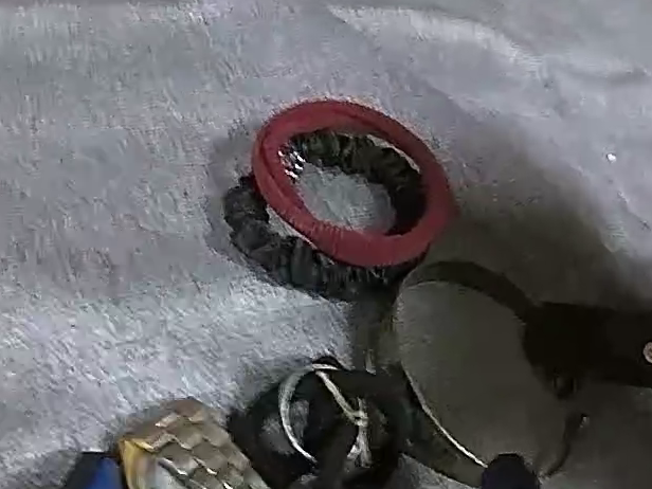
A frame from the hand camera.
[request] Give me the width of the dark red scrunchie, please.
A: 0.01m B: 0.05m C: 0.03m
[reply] B
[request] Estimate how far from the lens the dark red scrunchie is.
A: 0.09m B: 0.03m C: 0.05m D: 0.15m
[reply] D
